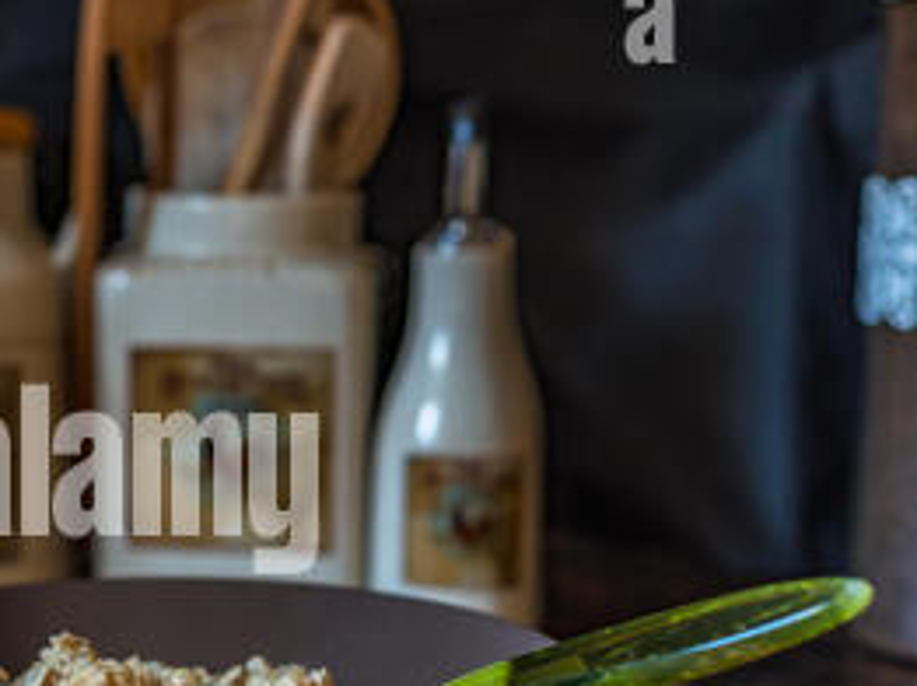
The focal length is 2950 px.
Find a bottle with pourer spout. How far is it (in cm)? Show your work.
Pixel: (463, 411)
Opposite edges: (456, 600), (463, 103)
Apparent size = sqrt((463 - 456)^2 + (600 - 103)^2) = 497 px
Actual size ≈ 17.2 cm
Depth = focal length * actual size / apparent size = 2950 * 17.2 / 497 = 102.1 cm
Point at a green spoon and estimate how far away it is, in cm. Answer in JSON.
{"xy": [628, 663], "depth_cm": 76.4}
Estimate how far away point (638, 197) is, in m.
1.178
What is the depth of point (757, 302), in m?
1.165
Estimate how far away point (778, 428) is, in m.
1.169
